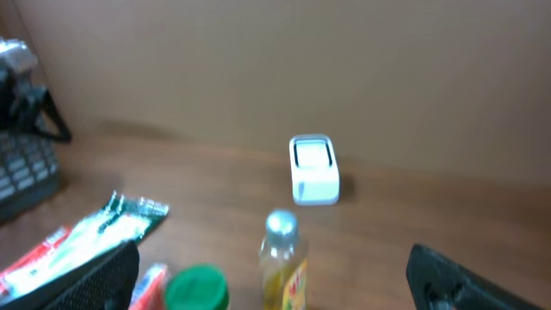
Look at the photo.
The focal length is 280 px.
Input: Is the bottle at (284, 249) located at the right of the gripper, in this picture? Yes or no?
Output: Yes.
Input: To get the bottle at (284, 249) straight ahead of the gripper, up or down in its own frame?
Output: Down.
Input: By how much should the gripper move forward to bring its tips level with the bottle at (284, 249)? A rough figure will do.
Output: 13 cm.
